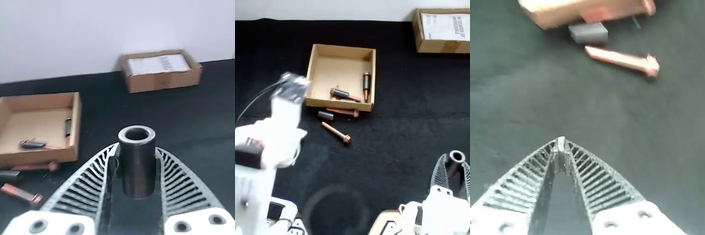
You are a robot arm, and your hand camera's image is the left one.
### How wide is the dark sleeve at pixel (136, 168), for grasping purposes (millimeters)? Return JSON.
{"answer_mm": 20}

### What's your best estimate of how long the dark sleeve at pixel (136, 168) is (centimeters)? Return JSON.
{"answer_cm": 4.2}

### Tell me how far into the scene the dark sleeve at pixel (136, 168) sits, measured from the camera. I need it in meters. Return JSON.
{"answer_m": 0.119}

